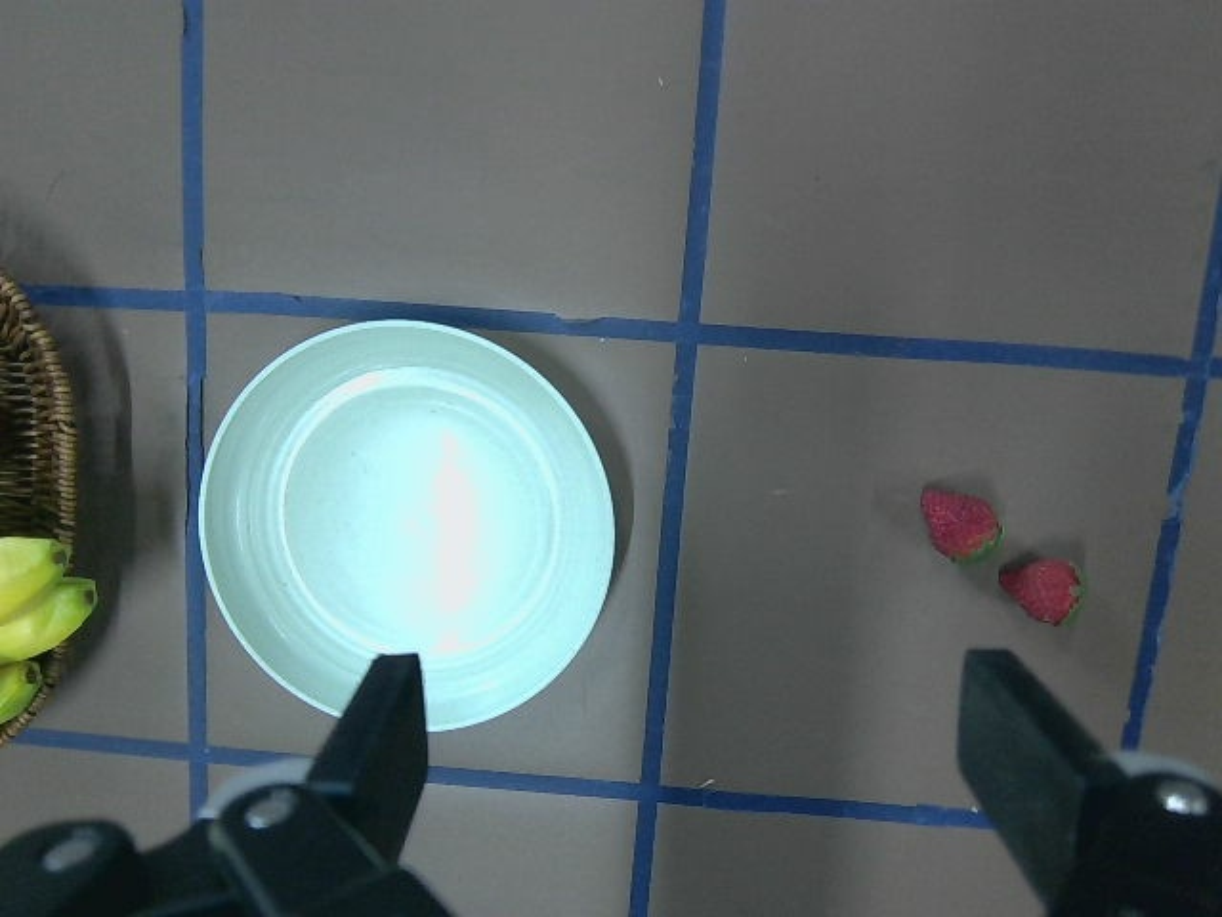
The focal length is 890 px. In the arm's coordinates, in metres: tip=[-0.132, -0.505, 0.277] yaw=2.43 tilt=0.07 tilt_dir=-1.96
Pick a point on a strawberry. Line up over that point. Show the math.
Strawberry: pixel (965, 530)
Going straight down, the gripper lands at: (676, 456)
Offset right in the picture ~ 0.130 m
Offset up in the picture ~ -0.032 m
Picture right, in the arm's axes = (cos(yaw), sin(yaw)) = (cos(2.43), sin(2.43)) = (-0.757, 0.653)
Picture up, in the arm's axes = (-sin(yaw), cos(yaw)) = (-0.653, -0.757)
Move = offset right * picture right + offset up * picture up = 0.130 * (-0.757, 0.653) + (-0.032) * (-0.653, -0.757) = (-0.078, 0.109) m
New position = tip + move = (-0.132, -0.505) + (-0.078, 0.109) = (-0.210, -0.396) m
Length of the move = sqrt((-0.078)**2 + 0.109**2) = 0.134 m
Lined up before moving (within 0.02 m)? 0.134 >= 0.02, so no
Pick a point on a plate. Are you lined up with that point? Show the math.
Plate: pixel (405, 495)
Going straight down, the gripper lands at: (676, 456)
Offset right in the picture ~ -0.132 m
Offset up in the picture ~ -0.017 m
Picture right, in the arm's axes = (cos(yaw), sin(yaw)) = (cos(2.43), sin(2.43)) = (-0.757, 0.653)
Picture up, in the arm's axes = (-sin(yaw), cos(yaw)) = (-0.653, -0.757)
Move = offset right * picture right + offset up * picture up = -0.132 * (-0.757, 0.653) + (-0.017) * (-0.653, -0.757) = (0.111, -0.073) m
New position = tip + move = (-0.132, -0.505) + (0.111, -0.073) = (-0.021, -0.578) m
Length of the move = sqrt(0.111**2 + (-0.073)**2) = 0.133 m
Lined up (within 0.02 m)? 0.133 >= 0.02, so no
